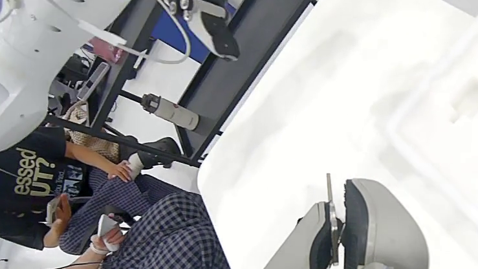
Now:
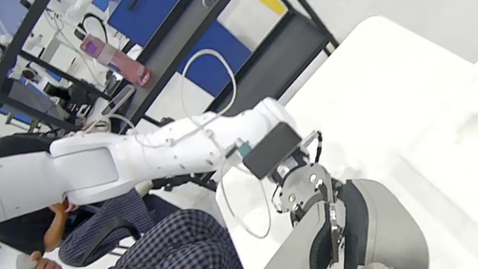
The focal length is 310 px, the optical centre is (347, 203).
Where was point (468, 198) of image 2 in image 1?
[466, 191]
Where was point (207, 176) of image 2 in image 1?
[197, 154]
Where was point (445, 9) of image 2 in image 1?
out of view
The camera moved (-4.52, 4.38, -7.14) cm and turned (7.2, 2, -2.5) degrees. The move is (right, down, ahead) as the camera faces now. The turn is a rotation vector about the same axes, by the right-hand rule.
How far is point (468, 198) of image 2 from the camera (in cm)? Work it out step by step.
Match in image 1: (466, 191)
Lens distortion: small
Corrected for the turn = (466, 191) rotated by (-7.2, -2, 2.5) degrees = (454, 235)
Parallax in y = 235 - 198 = 37 px
Pixels from centre = 235 - 203 = 32 px
Depth = (focal length × move down - pixels from centre × move ahead) / parallax = (310 × 4.38 - 32 × (-7.14)) / 37 = (1357.8 - (-228.48)) / 37 = 1586.28 / 37 = 42.9 cm
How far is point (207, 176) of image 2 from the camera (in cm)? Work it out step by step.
Match in image 1: (197, 154)
Lens distortion: small
Corrected for the turn = (197, 154) rotated by (-7.2, -2, 2.5) degrees = (187, 186)
Parallax in x = 187 - 207 = -20 px
Pixels from centre = 187 - 347 = -160 px
Depth = (focal length × move right - pixels from centre × move ahead) / parallax = (310 × (-4.52) - (-160) × (-7.14)) / (-20) = (-1401.2 - 1142.4) / (-20) = -2543.6 / (-20) = 127.2 cm
